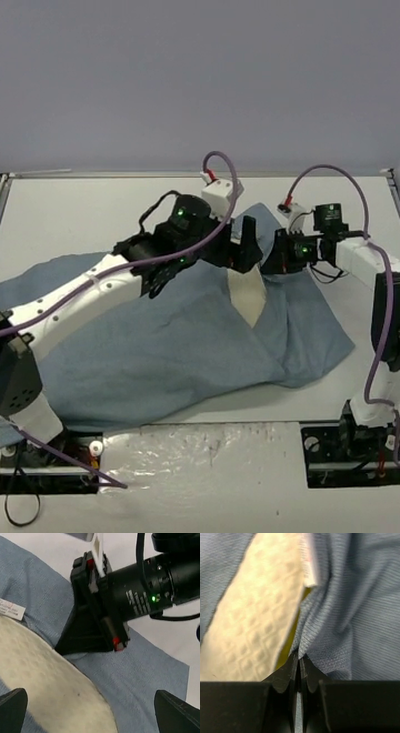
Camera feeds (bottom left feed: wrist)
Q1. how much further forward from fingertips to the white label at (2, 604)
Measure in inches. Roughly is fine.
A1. Something like 7 inches.

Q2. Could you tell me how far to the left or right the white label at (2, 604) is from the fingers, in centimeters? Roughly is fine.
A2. For the white label at (2, 604): 12 centimeters to the left.

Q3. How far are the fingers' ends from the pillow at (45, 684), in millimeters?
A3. I estimate 153 millimeters.

